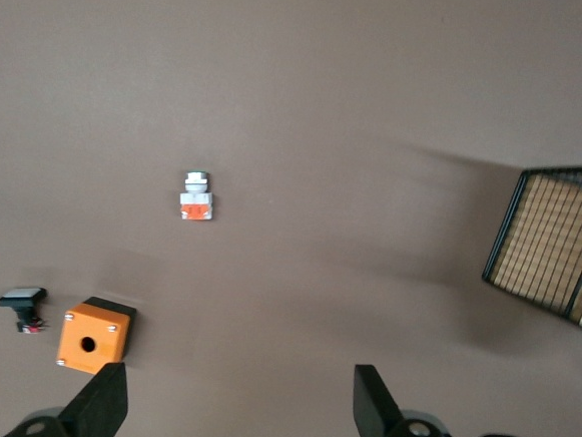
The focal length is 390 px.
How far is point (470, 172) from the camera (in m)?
0.511
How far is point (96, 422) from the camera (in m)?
0.125
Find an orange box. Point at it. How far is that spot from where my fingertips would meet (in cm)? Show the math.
Where the fingertips would meet: pixel (240, 386), depth ~ 16.4 cm
Orange box: pixel (95, 331), depth ~ 50.0 cm
Forward = object depth - fingertip depth = 50.0 - 16.4 = 33.6 cm
Right of the fingertips ~ -20.8 cm
Down from the fingertips ~ 5.6 cm
Total distance = sqrt(forward**2 + right**2 + down**2) = sqrt(33.6**2 + (-20.8)**2 + 5.6**2) = 39.9 cm
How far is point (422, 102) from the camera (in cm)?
49.9
